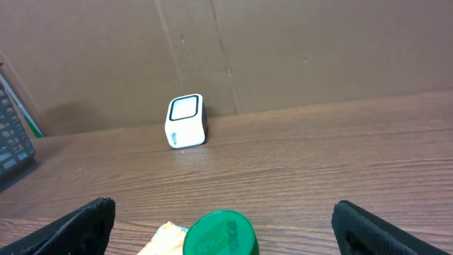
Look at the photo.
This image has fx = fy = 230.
Question: Would moving the gripper 0.2 m in its pointing direction leave it still before the green jar lid seen at (x=221, y=234)?
Answer: No.

Question: how do i move the hand so it points straight at the green jar lid seen at (x=221, y=234), left/right and up/down
Measure in meters. No need to be exact.
Answer: 0.00 m to the left and 0.10 m down should do it.

